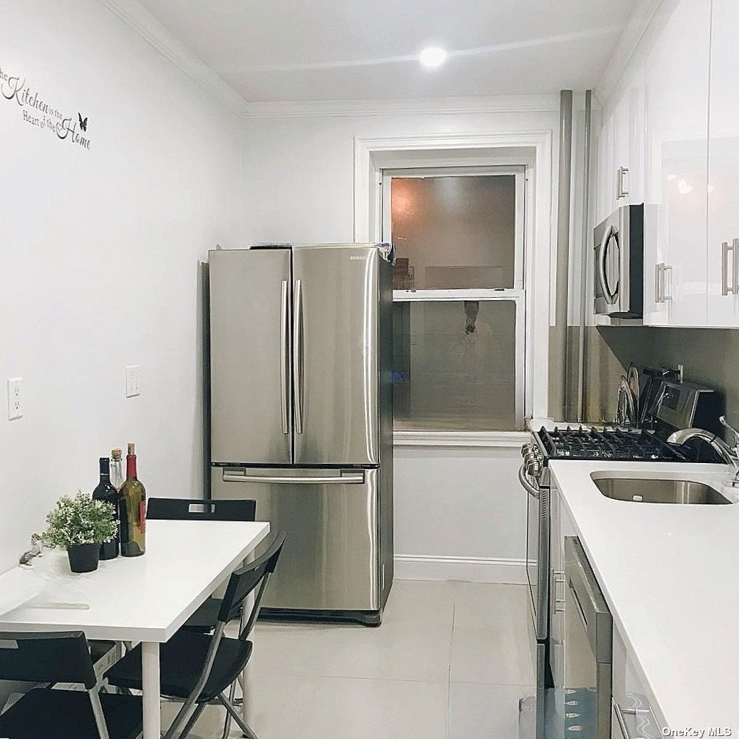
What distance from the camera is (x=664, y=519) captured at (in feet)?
6.72

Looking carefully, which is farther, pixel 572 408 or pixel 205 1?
pixel 572 408

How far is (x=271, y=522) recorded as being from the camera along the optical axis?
392 centimetres

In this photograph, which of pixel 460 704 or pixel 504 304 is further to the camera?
pixel 504 304

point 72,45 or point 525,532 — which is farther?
point 525,532

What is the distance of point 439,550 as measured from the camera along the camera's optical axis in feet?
14.7

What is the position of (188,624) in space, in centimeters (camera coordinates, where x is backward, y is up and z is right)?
(-278, -87, -62)

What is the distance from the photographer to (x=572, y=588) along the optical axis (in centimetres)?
193

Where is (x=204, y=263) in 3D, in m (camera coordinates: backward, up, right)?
(-3.87, 0.50, -0.78)

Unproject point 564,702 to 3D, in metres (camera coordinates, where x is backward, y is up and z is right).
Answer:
(-2.02, -0.82, 0.48)

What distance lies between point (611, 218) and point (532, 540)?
4.88ft

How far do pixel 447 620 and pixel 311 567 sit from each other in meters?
0.70

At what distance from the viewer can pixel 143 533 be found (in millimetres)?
2385

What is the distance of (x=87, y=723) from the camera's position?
1963mm

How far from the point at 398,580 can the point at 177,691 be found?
2.39 m

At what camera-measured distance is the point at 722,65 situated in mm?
2033

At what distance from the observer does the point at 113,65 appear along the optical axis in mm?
2924

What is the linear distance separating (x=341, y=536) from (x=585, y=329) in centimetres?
166

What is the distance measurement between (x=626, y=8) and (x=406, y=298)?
1941mm

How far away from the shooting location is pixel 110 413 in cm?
292

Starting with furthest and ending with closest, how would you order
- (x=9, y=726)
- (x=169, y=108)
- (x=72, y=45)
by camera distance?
(x=169, y=108)
(x=72, y=45)
(x=9, y=726)

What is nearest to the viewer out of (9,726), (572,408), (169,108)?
(9,726)

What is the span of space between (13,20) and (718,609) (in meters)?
2.30
